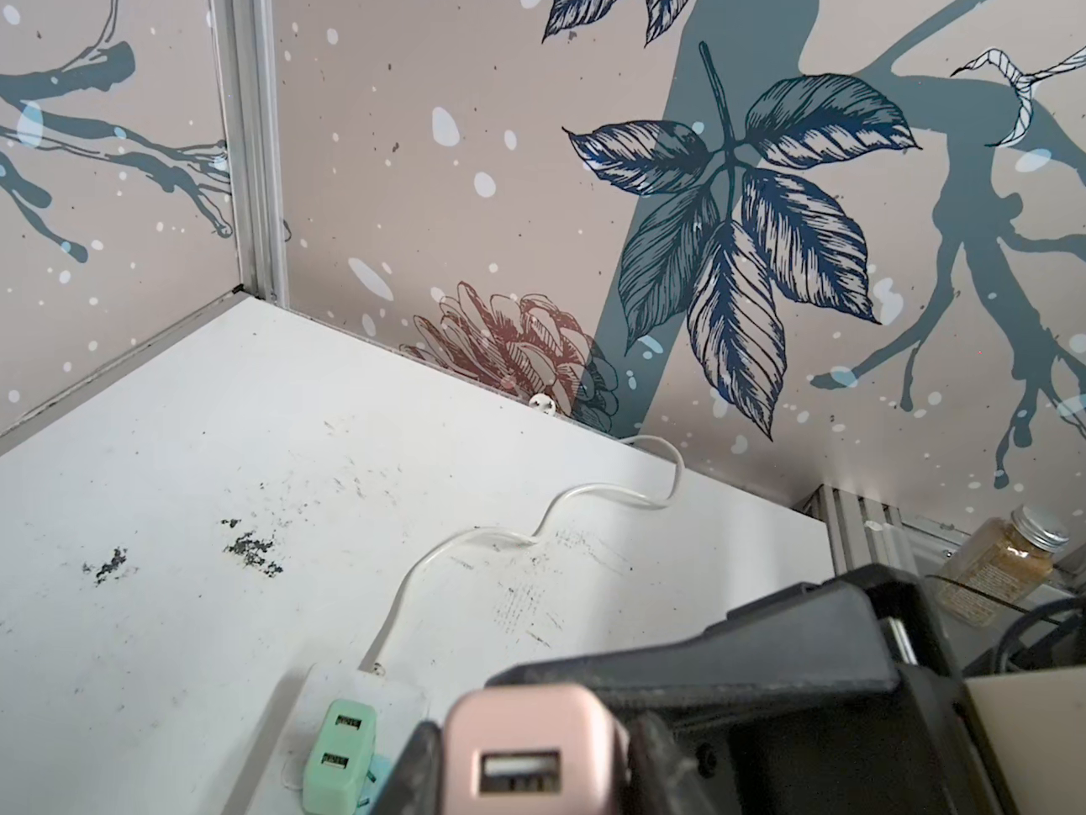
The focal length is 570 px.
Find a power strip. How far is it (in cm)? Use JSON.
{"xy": [255, 808], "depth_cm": 29.6}
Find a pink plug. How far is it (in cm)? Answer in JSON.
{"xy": [539, 791], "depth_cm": 7.9}
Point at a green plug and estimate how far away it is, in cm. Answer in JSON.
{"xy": [339, 762], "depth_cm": 28.0}
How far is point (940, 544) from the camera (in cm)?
63.4
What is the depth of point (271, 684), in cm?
37.2
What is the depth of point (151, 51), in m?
0.51
